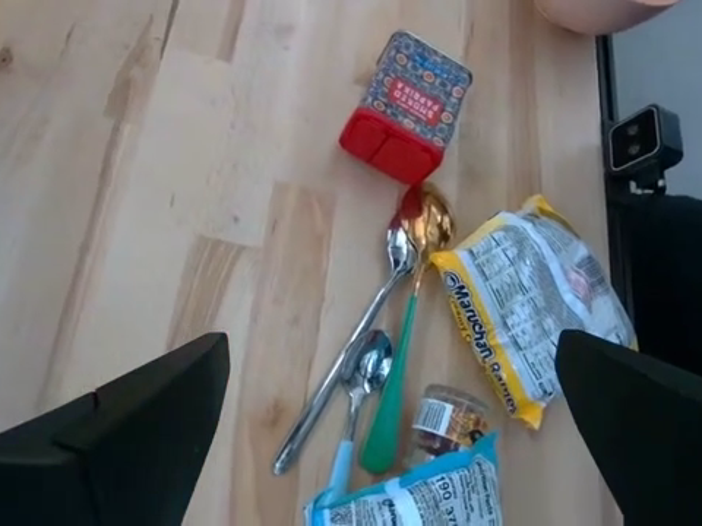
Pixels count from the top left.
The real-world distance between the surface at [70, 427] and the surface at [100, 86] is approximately 0.294 m.
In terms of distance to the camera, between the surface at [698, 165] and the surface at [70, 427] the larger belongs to the surface at [698, 165].
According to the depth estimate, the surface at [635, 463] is 0.081 m from the camera.
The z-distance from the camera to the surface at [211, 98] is 0.317 m.
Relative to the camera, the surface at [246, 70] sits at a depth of 0.331 m.
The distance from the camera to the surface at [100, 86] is 0.297 m.
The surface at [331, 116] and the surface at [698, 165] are 1.848 m apart.
